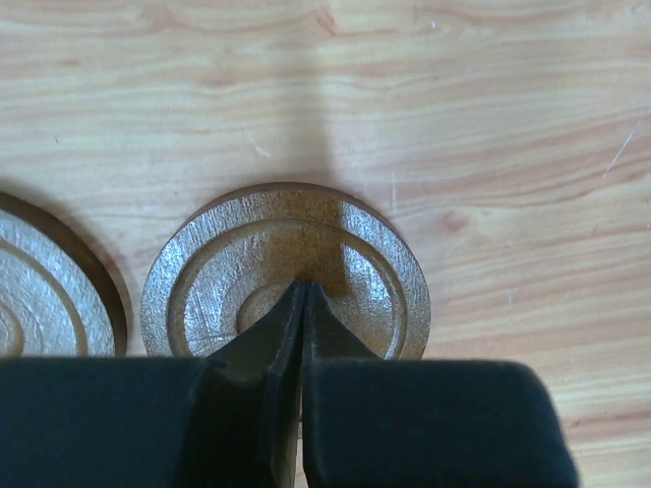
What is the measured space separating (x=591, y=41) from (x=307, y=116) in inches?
3.89

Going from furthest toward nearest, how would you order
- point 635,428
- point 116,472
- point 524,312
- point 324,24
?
point 635,428 → point 524,312 → point 324,24 → point 116,472

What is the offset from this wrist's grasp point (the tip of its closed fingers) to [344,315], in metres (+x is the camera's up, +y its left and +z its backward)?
(-0.009, -0.015, -0.005)

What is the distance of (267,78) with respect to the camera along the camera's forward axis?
13.0 centimetres

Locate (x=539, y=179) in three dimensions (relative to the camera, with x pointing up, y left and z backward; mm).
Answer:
(23, -81, -147)

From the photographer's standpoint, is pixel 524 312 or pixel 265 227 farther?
pixel 524 312

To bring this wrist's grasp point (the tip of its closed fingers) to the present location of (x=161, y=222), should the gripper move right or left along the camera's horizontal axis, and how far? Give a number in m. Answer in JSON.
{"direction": "left", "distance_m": 0.053}

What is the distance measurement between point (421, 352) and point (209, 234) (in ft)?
0.314

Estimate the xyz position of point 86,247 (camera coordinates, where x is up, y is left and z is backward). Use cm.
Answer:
(-0.2, 8.7, -14.5)

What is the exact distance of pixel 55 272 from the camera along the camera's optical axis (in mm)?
139

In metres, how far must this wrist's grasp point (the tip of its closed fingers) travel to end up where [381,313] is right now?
0.031

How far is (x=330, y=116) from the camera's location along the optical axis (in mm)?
135

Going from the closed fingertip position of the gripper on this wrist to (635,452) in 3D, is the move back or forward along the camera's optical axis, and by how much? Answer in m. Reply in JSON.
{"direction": "forward", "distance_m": 0.052}

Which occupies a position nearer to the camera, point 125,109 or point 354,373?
point 354,373

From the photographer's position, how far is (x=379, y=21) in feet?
0.413

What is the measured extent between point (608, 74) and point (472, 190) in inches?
2.34

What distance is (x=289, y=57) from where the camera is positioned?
12.8 centimetres

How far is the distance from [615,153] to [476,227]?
57 mm

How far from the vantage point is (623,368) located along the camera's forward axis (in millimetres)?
181

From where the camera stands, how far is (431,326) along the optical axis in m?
0.167

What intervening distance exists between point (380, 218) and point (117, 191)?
9.5 cm

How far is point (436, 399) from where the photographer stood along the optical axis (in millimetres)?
32

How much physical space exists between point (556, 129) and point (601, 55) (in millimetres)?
27

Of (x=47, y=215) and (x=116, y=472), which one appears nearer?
(x=116, y=472)

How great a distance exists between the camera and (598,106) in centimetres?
13.9

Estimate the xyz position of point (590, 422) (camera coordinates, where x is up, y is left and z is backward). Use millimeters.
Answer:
(-89, -131, -192)

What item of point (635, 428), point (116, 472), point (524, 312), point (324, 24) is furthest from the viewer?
point (635, 428)
